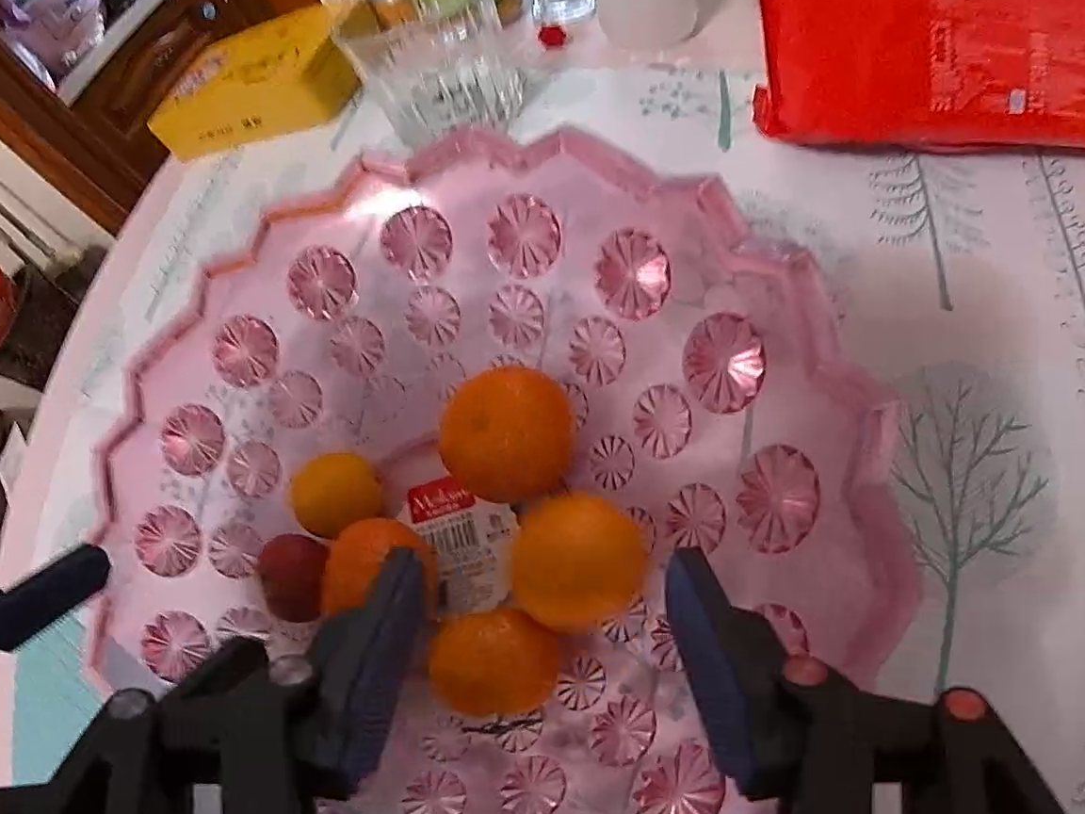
Query: Is the small orange at (508, 426) broader than 0.03 meters? Reply YES or NO.
Result: YES
Query: To end up at the small orange at (508, 426), should the yellow box at (278, 77) be nudged left or right?
Result: right
Query: Image question: is the small orange at (508, 426) up or down from the yellow box at (278, 77)?
Result: down
